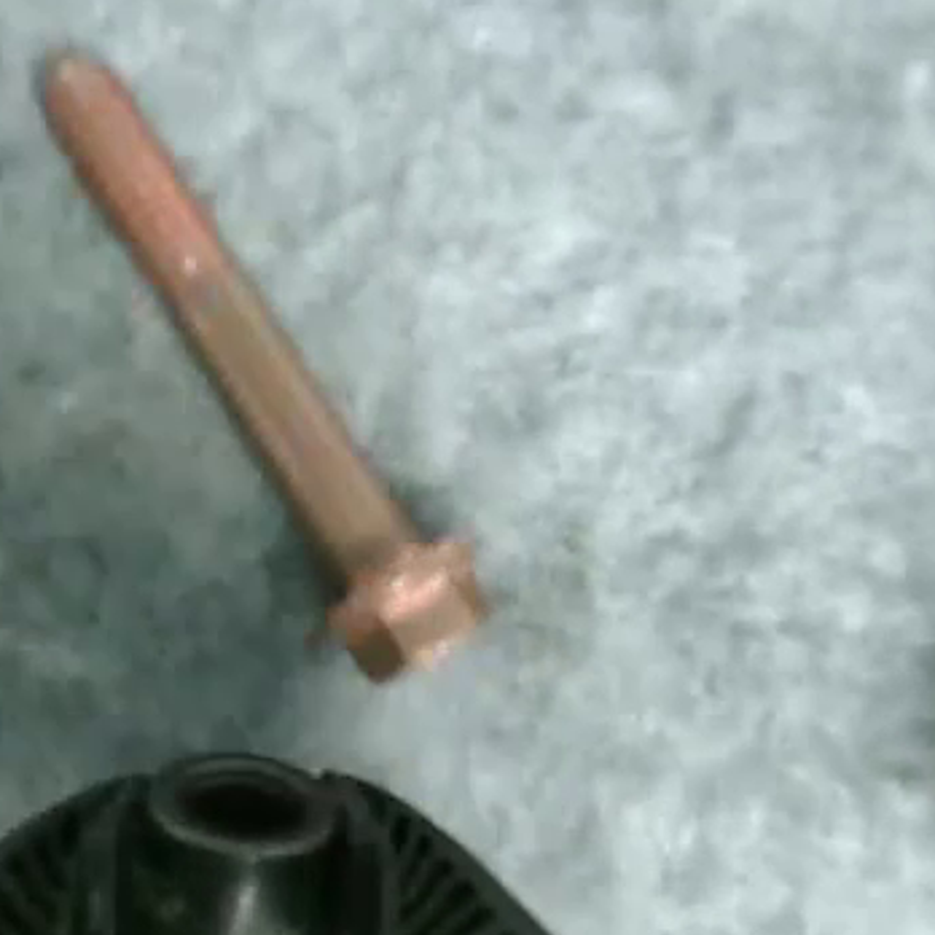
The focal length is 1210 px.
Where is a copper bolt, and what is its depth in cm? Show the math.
Position in the image: (412, 600)
Endpoints: (40, 100), (444, 650)
Size in pixels = sqrt((444 - 40)**2 + (650 - 100)**2) = 682 px
True size ~ 7.2 cm
Depth = focal length * true size / size in pixels = 1210 * 7.2 / 682 = 12.8 cm
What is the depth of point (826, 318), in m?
0.127
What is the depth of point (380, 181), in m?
0.130
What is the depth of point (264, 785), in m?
0.116
